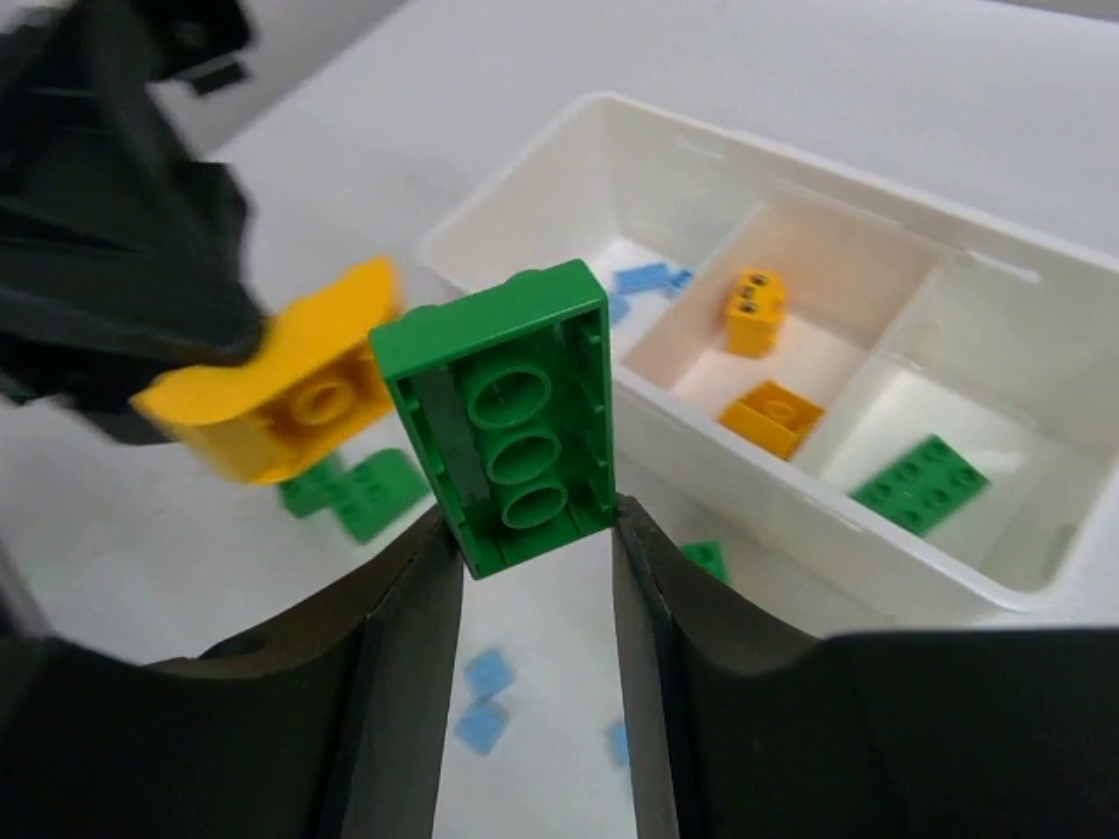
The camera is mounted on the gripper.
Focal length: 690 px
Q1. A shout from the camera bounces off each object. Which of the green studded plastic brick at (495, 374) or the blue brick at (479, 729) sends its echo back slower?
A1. the blue brick

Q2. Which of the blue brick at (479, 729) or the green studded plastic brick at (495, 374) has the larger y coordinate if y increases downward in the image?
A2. the blue brick

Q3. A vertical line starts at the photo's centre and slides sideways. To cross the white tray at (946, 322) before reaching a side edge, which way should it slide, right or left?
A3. right

